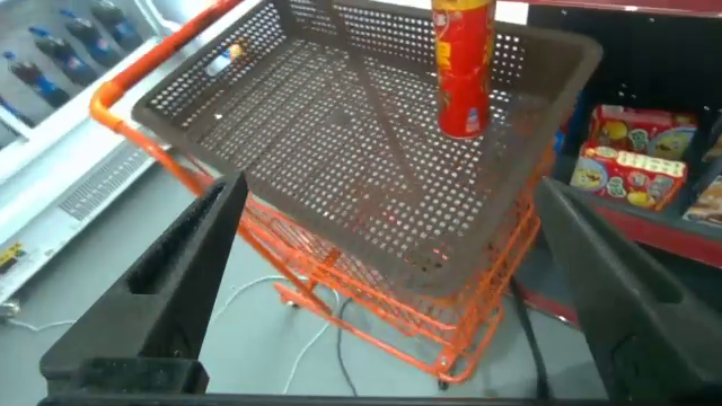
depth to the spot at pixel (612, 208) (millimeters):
613
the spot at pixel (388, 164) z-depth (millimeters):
458
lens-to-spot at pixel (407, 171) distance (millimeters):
450
